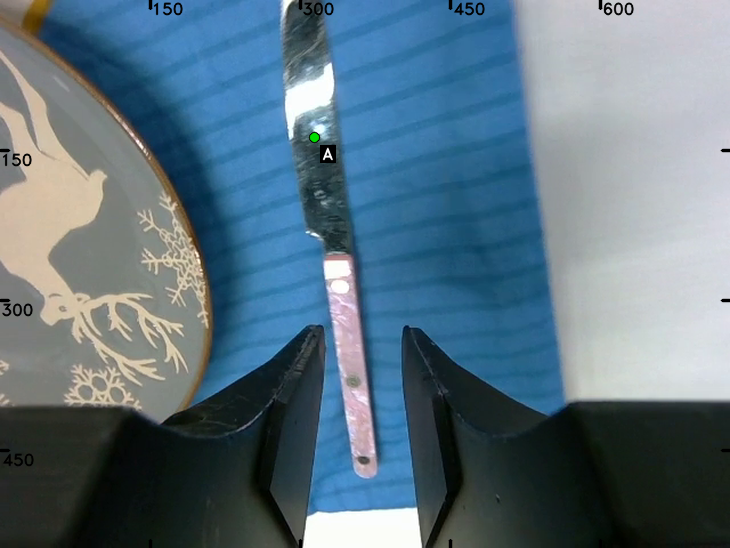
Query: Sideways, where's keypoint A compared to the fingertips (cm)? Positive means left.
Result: 1.7
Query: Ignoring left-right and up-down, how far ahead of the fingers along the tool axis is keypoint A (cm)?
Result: 5.8
